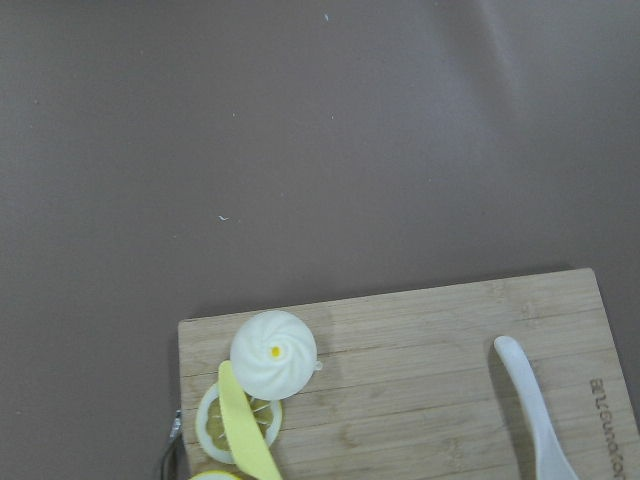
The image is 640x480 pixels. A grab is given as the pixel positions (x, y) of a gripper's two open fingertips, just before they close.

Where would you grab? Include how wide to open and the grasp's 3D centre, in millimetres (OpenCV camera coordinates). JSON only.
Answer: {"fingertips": [[216, 368], [329, 343]], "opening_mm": 80, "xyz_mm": [-33, 80, 328]}

